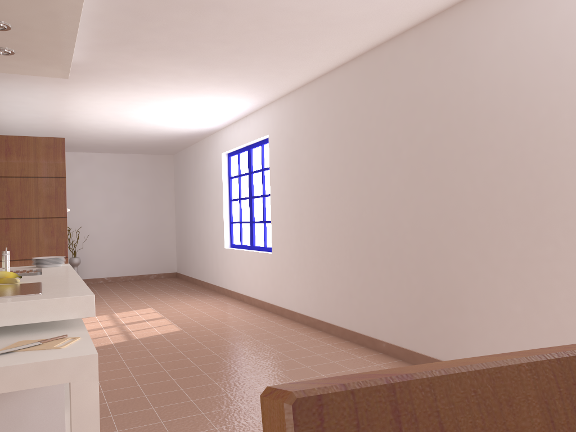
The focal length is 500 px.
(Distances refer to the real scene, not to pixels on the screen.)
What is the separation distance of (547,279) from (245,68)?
3.06m

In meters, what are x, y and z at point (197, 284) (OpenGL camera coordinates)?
(-1.60, -1.22, -8.83)

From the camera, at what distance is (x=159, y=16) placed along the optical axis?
333cm

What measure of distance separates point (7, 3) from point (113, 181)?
719 centimetres

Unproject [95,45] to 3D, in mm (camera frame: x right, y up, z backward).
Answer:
(-1481, 1313, -3835)

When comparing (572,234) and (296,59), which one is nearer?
(572,234)

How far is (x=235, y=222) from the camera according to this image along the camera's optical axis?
7365mm

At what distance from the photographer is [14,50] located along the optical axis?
138 inches

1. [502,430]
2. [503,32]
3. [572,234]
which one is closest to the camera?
[502,430]

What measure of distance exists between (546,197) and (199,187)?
6571 mm

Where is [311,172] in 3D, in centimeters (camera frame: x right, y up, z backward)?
(24, 44, -508)

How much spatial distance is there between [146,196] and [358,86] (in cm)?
665

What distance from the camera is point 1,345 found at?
201cm

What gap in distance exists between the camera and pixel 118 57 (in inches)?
163

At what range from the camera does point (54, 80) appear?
15.5 feet

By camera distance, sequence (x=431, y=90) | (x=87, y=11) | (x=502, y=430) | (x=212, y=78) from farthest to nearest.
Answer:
(x=212, y=78)
(x=431, y=90)
(x=87, y=11)
(x=502, y=430)

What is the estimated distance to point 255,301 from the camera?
6.46m

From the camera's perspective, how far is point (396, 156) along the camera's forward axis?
3870 millimetres

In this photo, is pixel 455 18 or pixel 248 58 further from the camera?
pixel 248 58

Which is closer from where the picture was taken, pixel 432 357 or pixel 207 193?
pixel 432 357

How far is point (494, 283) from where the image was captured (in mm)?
3065

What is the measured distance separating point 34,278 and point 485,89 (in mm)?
3029

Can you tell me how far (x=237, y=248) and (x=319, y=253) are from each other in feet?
8.35
